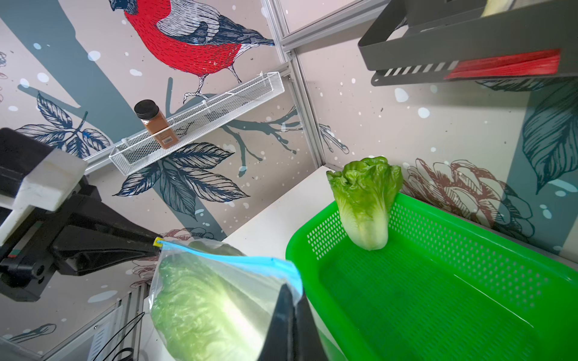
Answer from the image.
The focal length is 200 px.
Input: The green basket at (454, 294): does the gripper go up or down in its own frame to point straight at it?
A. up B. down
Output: B. down
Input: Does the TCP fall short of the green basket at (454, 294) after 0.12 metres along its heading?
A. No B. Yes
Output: B. Yes
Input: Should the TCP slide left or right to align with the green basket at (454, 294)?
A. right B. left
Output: A. right
